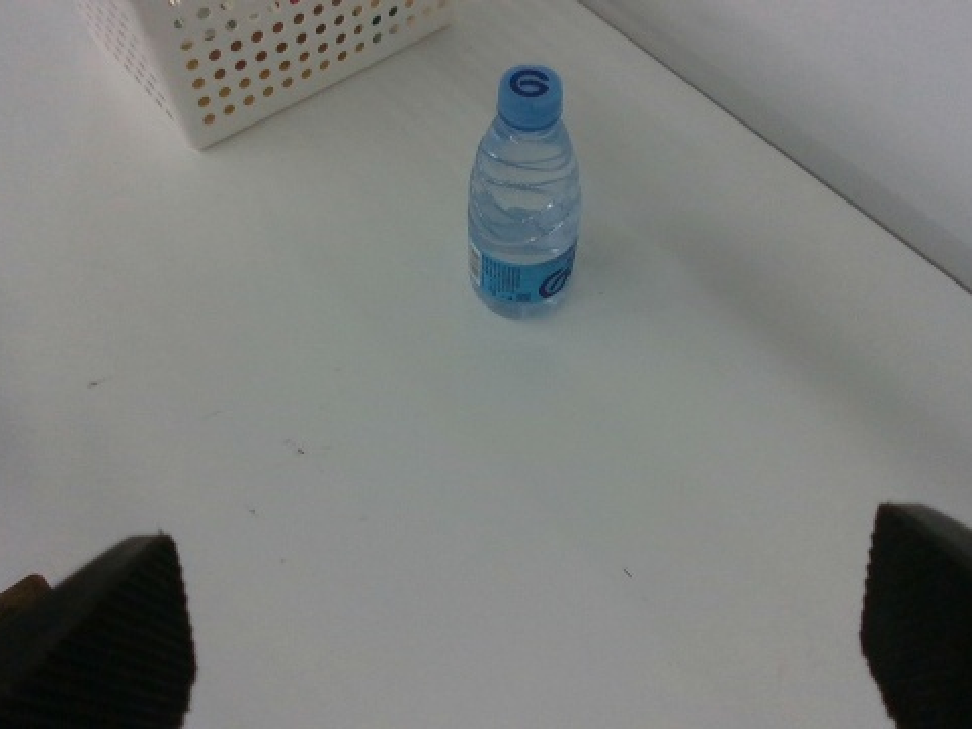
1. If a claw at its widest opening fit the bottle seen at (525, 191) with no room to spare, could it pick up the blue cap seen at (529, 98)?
yes
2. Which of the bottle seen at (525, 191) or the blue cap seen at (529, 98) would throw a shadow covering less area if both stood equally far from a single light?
the blue cap
